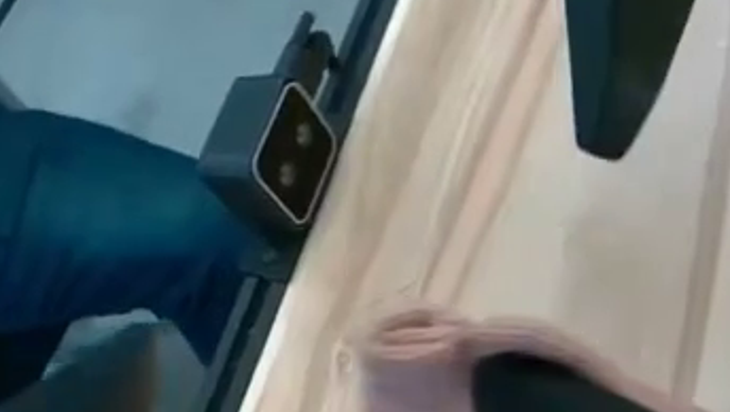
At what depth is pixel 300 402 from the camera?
24.5 cm

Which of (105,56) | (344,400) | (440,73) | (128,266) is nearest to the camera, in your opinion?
(344,400)

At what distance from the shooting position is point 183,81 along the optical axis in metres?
1.615

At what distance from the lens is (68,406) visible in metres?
0.069

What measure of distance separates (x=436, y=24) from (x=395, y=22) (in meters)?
0.020

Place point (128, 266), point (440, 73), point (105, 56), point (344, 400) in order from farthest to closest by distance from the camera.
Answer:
point (105, 56) > point (128, 266) > point (440, 73) > point (344, 400)

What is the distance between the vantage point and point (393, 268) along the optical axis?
0.855ft

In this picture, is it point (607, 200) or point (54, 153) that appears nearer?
point (607, 200)

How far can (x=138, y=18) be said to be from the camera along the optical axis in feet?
5.916

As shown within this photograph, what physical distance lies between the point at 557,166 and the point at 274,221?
0.105m

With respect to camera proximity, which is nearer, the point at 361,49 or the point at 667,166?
the point at 667,166

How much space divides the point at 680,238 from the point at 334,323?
11.7 centimetres

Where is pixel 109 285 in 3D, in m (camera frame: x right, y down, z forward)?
(-0.254, 0.079, 0.648)

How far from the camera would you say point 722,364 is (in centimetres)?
21.3

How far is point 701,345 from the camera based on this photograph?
0.712ft

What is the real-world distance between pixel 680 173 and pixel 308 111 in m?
0.129

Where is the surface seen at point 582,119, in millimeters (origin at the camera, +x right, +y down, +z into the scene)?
(40, -16, 138)

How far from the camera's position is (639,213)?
24.3 centimetres

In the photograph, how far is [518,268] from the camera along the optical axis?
24.6 centimetres

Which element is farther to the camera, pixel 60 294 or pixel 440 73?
pixel 60 294

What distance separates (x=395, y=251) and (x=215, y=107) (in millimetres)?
1344

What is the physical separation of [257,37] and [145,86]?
1.024ft

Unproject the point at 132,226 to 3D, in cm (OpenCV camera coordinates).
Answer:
(-22.5, 1.9, 63.7)
